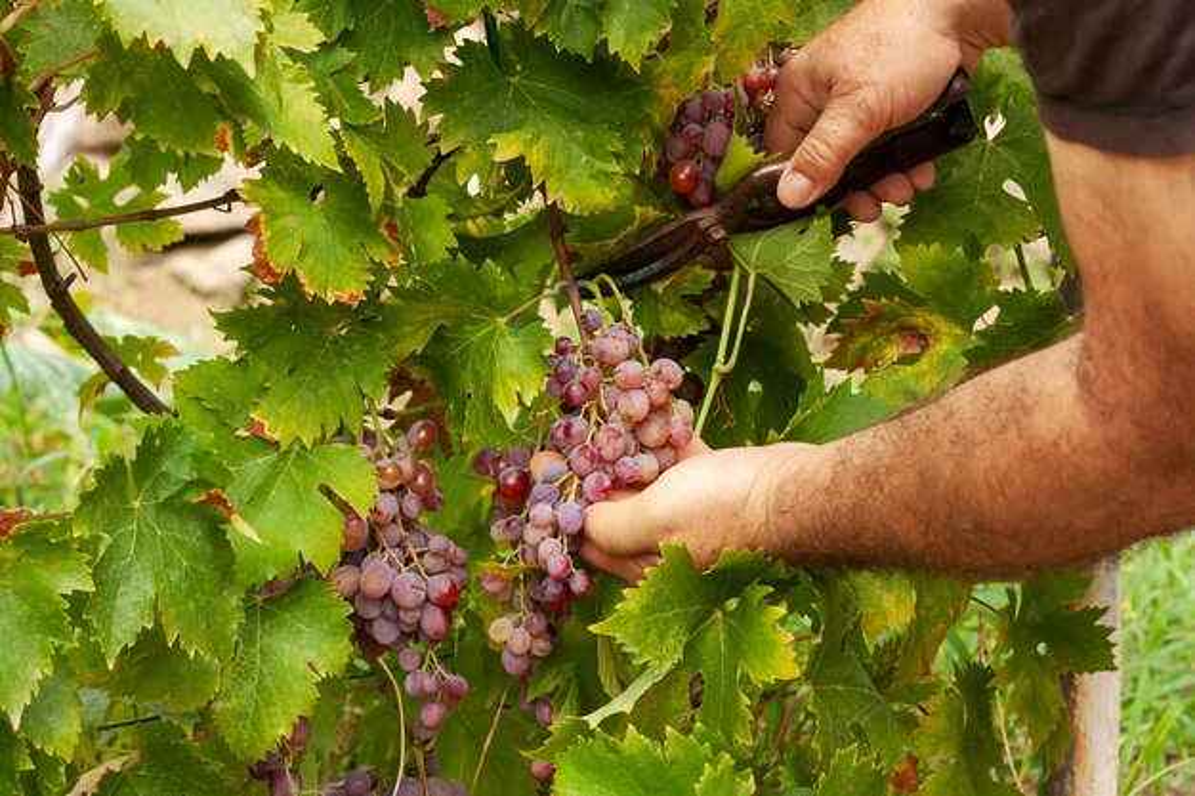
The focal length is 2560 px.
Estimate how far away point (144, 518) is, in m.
1.17
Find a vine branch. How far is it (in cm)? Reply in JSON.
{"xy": [71, 308], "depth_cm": 139.4}
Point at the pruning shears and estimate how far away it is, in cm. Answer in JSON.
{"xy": [770, 212], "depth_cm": 129.3}
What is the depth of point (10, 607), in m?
1.12
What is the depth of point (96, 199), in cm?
157.4
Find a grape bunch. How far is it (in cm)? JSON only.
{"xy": [573, 478], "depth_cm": 122.0}
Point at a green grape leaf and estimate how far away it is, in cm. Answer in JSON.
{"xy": [161, 546], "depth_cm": 116.3}
